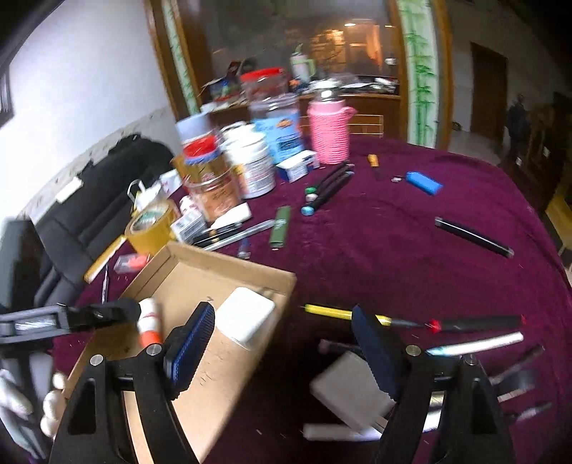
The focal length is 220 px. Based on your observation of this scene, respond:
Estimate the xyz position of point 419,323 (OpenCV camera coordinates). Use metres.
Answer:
(0.135, 0.076, 0.176)

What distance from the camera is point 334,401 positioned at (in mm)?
121

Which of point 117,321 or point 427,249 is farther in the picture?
point 427,249

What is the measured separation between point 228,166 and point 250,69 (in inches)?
50.13

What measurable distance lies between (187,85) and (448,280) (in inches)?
69.27

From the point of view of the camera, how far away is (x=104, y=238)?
860 mm

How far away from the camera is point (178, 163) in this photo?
34.7 cm

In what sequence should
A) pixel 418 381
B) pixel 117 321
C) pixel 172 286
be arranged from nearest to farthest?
pixel 418 381 → pixel 117 321 → pixel 172 286

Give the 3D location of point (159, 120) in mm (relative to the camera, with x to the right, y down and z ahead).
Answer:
(-955, -972, 1301)

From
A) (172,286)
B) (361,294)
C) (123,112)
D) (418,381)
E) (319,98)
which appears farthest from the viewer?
(123,112)

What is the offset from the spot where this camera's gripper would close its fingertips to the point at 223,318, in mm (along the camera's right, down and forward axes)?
(-57, 32, 66)

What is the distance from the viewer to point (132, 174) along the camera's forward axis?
3.366 feet

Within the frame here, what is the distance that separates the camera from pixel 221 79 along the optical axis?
0.938 metres

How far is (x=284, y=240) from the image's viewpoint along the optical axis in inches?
11.52

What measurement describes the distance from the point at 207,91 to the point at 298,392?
1.452 metres

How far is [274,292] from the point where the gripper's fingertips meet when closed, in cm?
10.1

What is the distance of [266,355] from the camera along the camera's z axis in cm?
19.0

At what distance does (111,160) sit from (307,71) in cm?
125.0

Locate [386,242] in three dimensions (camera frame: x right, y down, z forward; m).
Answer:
(0.136, -0.005, 0.266)

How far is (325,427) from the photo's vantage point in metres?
0.128

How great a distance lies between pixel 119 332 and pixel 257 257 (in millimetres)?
221

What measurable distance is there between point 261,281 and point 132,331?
0.189m

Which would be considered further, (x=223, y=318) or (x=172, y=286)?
(x=172, y=286)

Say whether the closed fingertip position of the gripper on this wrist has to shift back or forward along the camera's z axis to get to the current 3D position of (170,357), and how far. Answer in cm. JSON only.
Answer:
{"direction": "back", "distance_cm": 6.2}

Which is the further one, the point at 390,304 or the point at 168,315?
the point at 168,315

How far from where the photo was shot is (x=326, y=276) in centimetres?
24.5

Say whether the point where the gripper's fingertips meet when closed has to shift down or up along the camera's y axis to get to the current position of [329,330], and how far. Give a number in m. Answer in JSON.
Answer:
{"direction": "down", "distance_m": 0.046}
